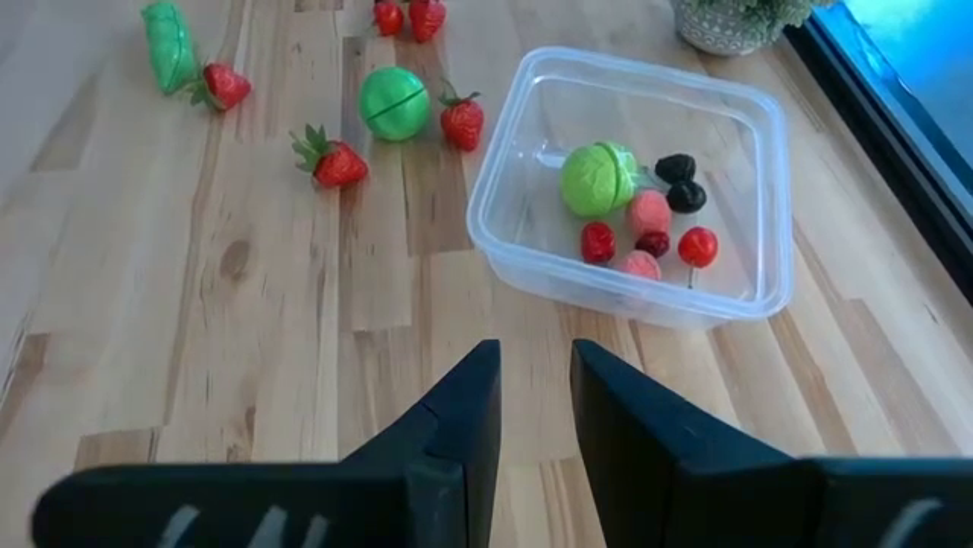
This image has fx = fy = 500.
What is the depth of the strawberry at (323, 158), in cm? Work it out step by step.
True span ≈ 2.6 cm
Edges: (313, 172), (338, 142)
Span in the image = √((338 - 313)² + (172 - 142)²) = 39 px
Depth = focal length × true span / span in the image = 500 × 2.6 / 39 = 33.3 cm
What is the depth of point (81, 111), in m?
0.366
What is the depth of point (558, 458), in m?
0.263
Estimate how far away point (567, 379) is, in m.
0.284
